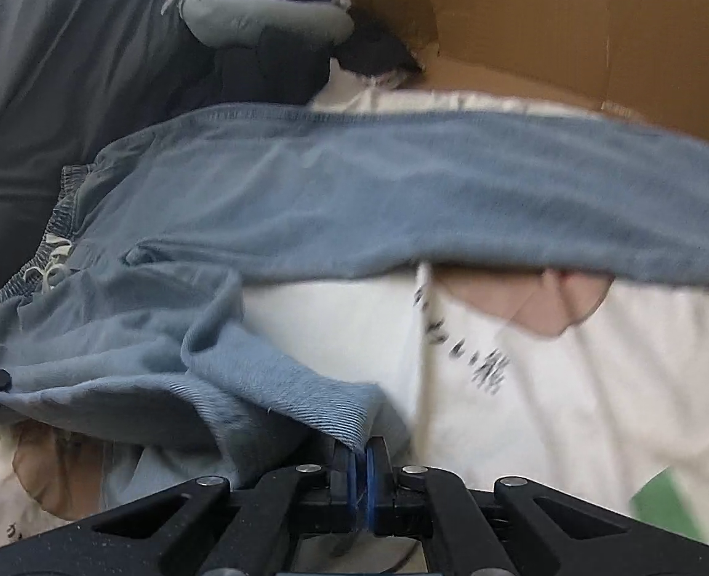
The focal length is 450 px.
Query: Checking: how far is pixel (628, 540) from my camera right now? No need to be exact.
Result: About 6 cm
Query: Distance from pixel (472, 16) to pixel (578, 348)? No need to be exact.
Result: About 52 cm
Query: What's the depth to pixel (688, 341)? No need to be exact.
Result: About 25 cm
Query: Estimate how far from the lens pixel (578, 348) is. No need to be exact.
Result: About 27 cm
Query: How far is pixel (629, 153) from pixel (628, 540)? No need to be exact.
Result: About 42 cm
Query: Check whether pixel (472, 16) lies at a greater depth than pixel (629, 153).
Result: Yep
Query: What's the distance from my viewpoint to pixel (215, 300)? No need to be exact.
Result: About 35 cm
